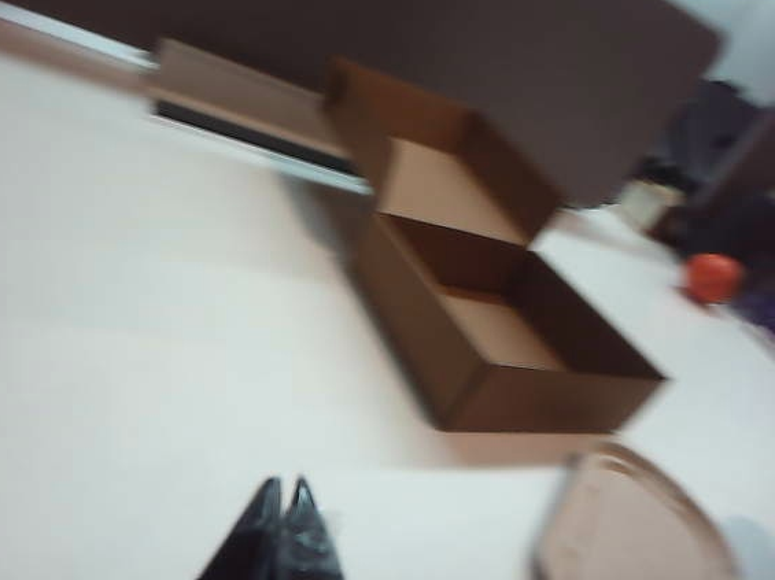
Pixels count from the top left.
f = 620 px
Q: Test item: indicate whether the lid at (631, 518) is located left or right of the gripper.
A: right
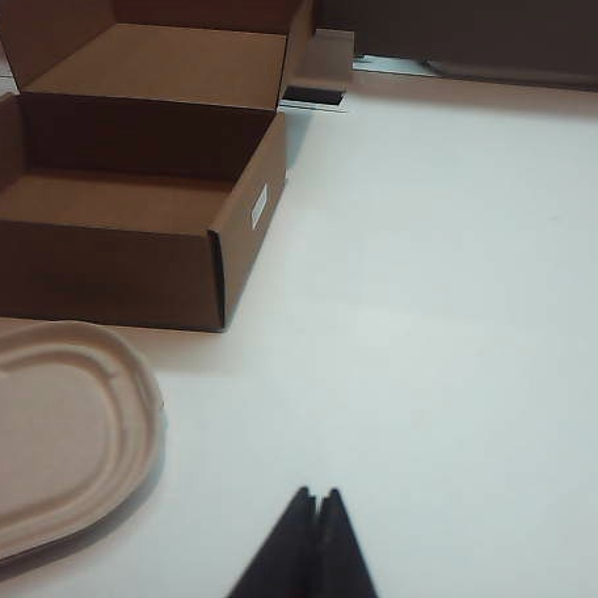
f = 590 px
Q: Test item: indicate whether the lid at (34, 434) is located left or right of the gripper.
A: left
